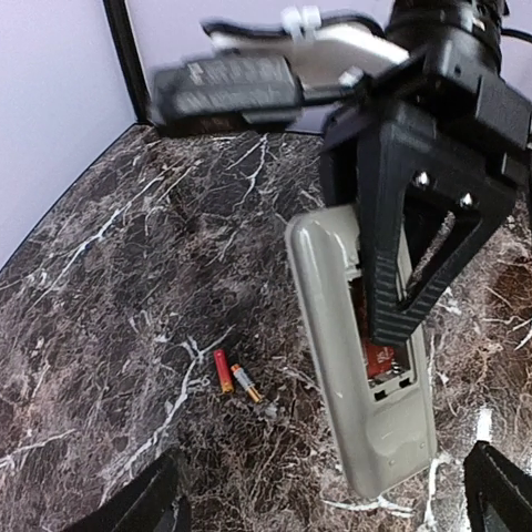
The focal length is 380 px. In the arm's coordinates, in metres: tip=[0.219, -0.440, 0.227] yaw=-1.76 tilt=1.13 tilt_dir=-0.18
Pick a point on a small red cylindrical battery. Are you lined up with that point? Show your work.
Small red cylindrical battery: pixel (220, 355)
Where the gripper would land if lowered vertically: (332, 514)
Gap right in the picture ≈ -0.101 m
Gap up in the picture ≈ 0.139 m
Picture right, in the arm's axes = (cos(yaw), sin(yaw)) = (cos(-1.76), sin(-1.76)) = (-0.188, -0.982)
Picture up, in the arm's axes = (-sin(yaw), cos(yaw)) = (0.982, -0.188)
Move = gap right · picture right + gap up · picture up = -0.101 · (-0.188, -0.982) + 0.139 · (0.982, -0.188) = (0.155, 0.073) m
Goal = tip + move = (0.219, -0.440) + (0.155, 0.073) = (0.374, -0.367) m
Length of the move = √(0.155² + 0.073²) = 0.171 m
Lined up (within 0.02 m)? 0.171 ≥ 0.02, so no
